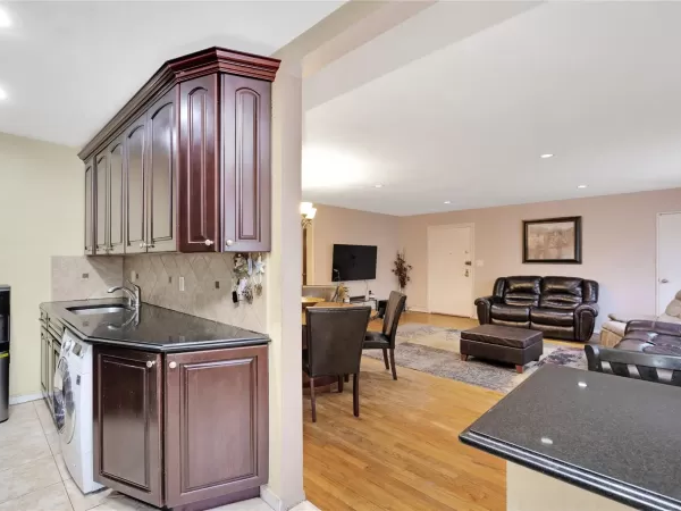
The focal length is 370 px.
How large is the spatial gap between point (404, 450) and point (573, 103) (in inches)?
104

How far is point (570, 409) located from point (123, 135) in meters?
2.85

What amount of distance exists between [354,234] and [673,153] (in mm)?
5030

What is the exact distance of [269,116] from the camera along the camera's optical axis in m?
1.95

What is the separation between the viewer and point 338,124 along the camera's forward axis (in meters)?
3.02

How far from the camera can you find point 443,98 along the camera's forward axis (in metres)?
2.54

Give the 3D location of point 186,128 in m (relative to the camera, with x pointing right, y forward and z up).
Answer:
(-0.79, 1.89, 0.65)

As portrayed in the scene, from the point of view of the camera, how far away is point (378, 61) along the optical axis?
187 centimetres

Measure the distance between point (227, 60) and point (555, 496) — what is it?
6.73 feet

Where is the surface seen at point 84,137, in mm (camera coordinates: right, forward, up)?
(-2192, 3099, 1004)

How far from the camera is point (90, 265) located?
3542mm

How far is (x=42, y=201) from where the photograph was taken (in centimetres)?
324

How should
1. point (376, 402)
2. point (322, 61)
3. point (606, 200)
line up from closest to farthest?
1. point (322, 61)
2. point (376, 402)
3. point (606, 200)

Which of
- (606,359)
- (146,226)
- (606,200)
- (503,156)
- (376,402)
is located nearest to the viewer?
(606,359)

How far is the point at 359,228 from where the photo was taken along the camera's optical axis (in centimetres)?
801

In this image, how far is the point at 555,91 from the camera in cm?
246

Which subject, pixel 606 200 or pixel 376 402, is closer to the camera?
pixel 376 402

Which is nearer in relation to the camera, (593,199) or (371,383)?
(371,383)

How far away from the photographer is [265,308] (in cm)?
198

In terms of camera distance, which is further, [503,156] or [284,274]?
[503,156]

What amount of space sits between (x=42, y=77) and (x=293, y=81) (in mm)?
1468

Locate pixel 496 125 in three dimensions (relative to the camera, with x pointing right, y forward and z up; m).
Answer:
(1.24, 3.06, 1.04)

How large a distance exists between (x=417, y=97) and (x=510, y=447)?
2264 millimetres
